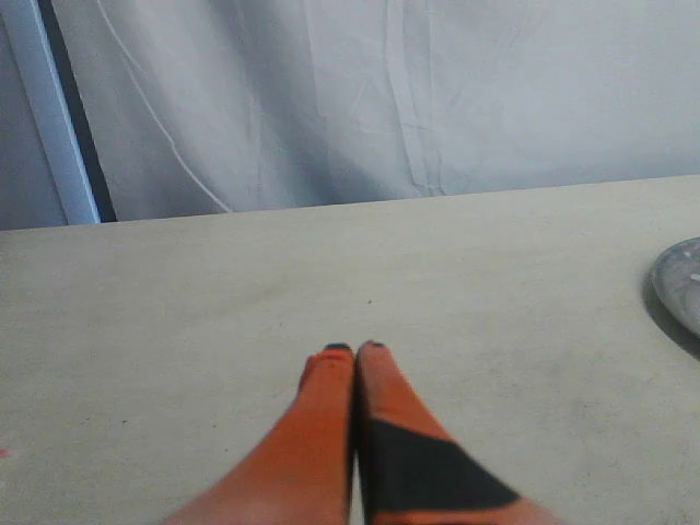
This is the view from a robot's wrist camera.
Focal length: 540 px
Measured from the camera, the farther of the surface at (619, 407) and the dark vertical post located at (81, 130) is the dark vertical post located at (81, 130).
The camera is separated from the surface at (368, 245) by 61.2 centimetres.
The dark vertical post located at (81, 130) and the surface at (619, 407) sit about 67.9 centimetres from each other.
The photo places the surface at (558, 424) at a depth of 36.1 centimetres.
In the real scene, the surface at (645, 395) and the surface at (558, 424) are separated by 7.1 centimetres, point to point.
The surface at (645, 395) appears at a camera distance of 37.9 centimetres.
